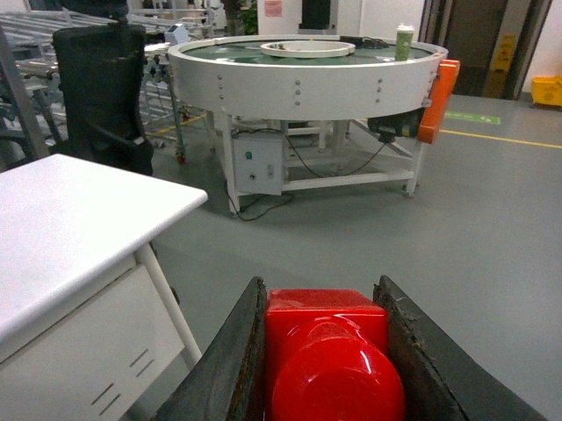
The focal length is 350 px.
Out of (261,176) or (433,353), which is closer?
(433,353)

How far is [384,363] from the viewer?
0.227 feet

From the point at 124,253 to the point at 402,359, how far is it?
0.56 metres

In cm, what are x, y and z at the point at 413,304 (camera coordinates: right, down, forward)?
(3.0, 2.0, 8.3)

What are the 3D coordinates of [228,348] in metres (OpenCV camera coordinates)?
(-0.012, 0.026, 0.072)

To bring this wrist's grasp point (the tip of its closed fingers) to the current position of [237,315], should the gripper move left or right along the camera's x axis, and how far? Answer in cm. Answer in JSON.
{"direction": "left", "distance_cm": 2.0}

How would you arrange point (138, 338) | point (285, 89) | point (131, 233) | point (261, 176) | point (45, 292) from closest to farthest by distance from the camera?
point (45, 292) < point (131, 233) < point (138, 338) < point (285, 89) < point (261, 176)

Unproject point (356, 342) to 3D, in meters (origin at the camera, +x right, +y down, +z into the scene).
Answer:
(0.014, 0.025, 0.070)

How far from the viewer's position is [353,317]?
85 millimetres

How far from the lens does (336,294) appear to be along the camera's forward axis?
9.6cm

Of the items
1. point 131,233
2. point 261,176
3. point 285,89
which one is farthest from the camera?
point 261,176

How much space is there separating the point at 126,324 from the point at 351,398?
0.77m

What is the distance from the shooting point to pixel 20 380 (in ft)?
1.86

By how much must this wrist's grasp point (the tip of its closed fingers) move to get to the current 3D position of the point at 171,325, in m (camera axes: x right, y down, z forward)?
(-0.282, 0.232, 0.745)

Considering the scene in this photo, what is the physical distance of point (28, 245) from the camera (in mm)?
568

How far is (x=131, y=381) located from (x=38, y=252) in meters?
0.36

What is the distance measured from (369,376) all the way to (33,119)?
1.40 m

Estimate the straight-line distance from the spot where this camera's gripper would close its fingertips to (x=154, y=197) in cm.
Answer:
65.1

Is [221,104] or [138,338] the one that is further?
[221,104]

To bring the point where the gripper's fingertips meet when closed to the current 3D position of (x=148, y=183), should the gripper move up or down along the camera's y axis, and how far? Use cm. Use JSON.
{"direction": "up", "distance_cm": 9.9}

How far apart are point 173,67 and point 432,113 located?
1.40m

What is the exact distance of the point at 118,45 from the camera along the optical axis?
1365mm

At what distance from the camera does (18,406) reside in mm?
572

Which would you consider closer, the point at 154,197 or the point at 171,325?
the point at 154,197

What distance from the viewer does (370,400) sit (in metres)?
0.07

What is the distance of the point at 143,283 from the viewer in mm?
766

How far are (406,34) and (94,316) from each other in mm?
1842
